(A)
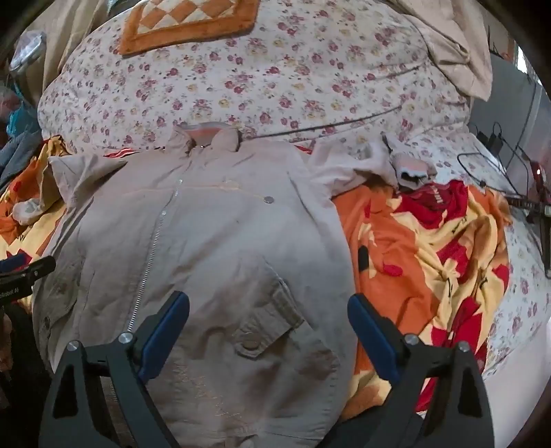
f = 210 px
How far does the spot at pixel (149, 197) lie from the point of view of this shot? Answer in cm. 29.0 cm
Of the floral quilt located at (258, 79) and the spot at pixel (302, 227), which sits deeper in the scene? The floral quilt located at (258, 79)
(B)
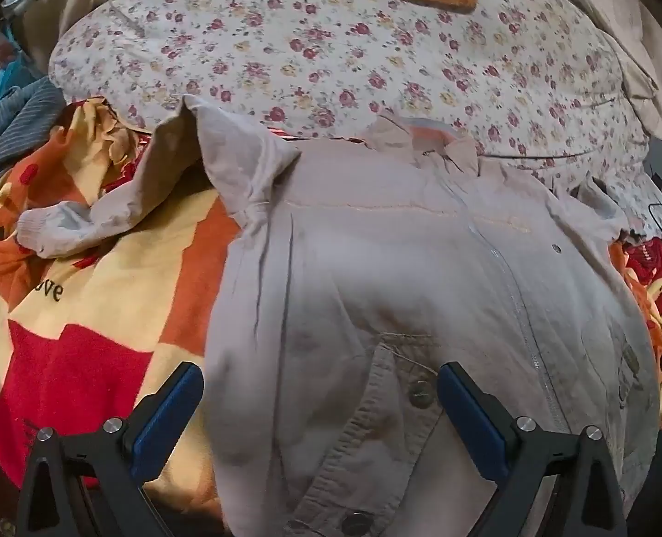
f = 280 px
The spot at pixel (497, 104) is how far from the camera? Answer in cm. 37.8 cm
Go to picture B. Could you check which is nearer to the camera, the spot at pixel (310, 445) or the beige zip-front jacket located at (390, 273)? The spot at pixel (310, 445)
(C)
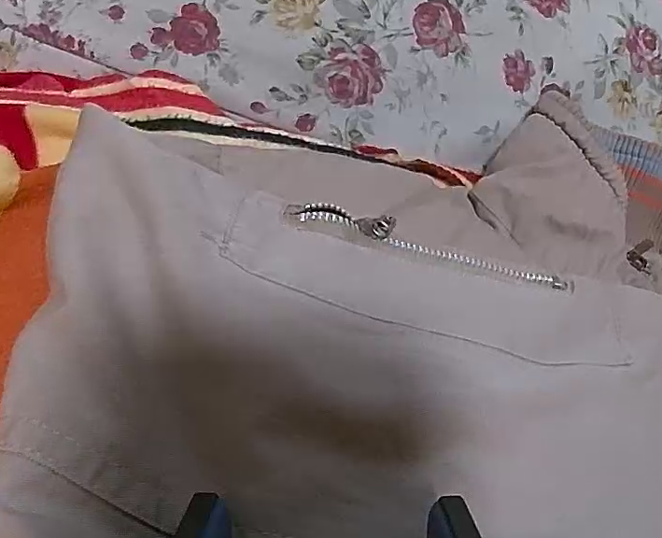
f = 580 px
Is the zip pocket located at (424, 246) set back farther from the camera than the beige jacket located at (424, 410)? Yes
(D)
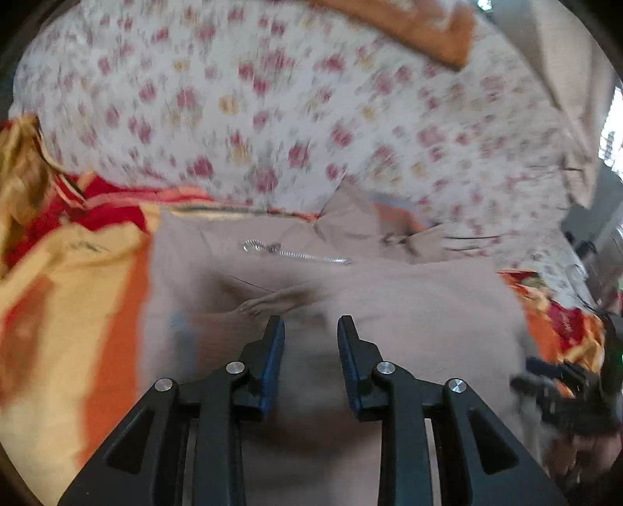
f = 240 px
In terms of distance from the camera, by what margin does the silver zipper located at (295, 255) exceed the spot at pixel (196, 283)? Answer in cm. 6.0 cm
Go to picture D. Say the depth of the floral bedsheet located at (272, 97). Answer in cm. 22.9 cm
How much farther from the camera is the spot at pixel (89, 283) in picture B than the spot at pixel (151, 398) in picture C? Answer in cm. 4.2 cm
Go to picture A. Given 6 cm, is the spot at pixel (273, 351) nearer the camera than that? No
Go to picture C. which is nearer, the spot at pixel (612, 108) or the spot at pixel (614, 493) The spot at pixel (614, 493)
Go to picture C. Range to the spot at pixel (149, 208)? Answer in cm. 15.2 cm
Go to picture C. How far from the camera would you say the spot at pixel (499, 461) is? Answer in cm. 13.2 cm
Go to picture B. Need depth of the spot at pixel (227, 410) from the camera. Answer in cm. 12.7 cm
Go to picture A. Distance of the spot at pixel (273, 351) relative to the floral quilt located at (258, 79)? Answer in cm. 52.2 cm
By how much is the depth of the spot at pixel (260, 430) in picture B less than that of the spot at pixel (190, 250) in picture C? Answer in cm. 2.4 cm
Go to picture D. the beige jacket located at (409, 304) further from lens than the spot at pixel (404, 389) Yes
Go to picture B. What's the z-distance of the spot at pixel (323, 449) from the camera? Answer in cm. 12.2 cm
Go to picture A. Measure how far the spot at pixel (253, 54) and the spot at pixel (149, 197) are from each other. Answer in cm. 41.7 cm
